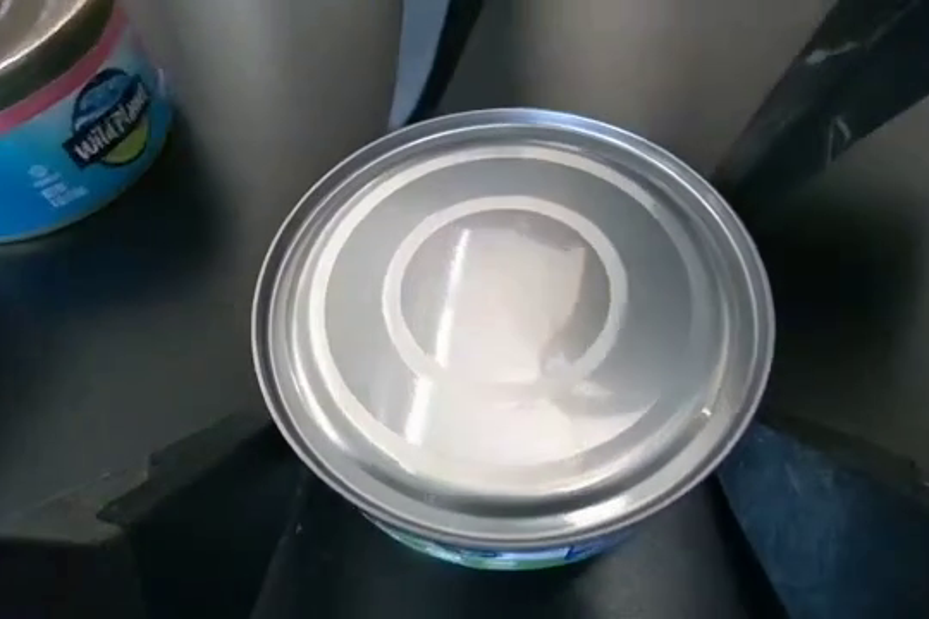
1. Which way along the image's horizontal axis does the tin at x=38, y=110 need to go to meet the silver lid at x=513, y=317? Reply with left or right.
Right.
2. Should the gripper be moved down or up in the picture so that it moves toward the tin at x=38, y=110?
Up.
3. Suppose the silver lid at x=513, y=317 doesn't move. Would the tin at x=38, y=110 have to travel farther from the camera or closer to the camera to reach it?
Closer.
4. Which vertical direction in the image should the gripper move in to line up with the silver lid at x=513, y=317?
Up.
